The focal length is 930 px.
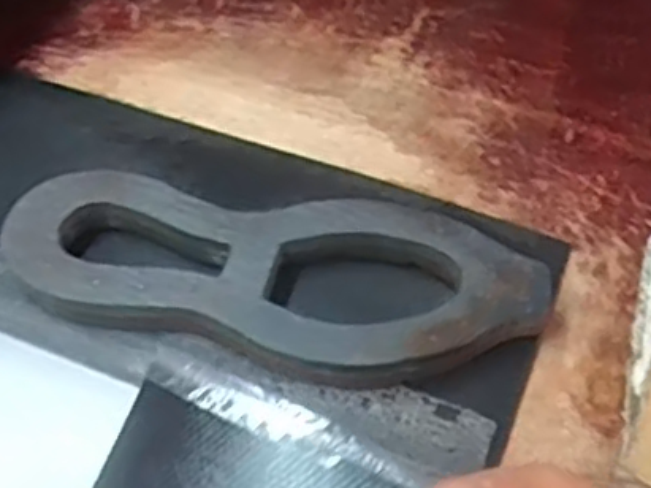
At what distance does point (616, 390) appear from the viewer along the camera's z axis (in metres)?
0.418

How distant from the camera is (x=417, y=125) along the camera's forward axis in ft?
1.729

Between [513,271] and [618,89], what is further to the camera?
[618,89]

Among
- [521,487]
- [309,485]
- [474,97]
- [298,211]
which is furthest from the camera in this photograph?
[474,97]

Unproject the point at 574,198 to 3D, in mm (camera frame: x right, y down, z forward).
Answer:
(133, -24, 491)

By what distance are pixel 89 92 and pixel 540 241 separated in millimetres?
270

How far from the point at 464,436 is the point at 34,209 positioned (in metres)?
0.226

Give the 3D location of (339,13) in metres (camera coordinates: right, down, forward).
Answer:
(0.009, -0.147, 0.590)

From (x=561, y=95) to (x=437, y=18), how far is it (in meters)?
0.100

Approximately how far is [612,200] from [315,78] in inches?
7.33

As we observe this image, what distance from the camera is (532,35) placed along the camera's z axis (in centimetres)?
57.9

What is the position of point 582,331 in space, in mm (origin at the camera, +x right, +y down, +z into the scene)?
(122, 42, 437)

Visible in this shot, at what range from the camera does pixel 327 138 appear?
1.700ft

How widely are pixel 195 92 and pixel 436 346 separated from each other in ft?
0.765

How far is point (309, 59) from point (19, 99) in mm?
169

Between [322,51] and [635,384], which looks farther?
[322,51]

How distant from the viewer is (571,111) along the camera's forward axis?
21.08 inches

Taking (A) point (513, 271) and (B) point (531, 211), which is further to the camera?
(B) point (531, 211)

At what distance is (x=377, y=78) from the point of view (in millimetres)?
553

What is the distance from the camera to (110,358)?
1.390ft

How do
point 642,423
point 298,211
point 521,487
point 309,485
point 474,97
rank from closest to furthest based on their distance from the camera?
1. point 521,487
2. point 309,485
3. point 642,423
4. point 298,211
5. point 474,97

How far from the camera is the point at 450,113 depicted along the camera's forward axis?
536mm

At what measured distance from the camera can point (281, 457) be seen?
0.259m
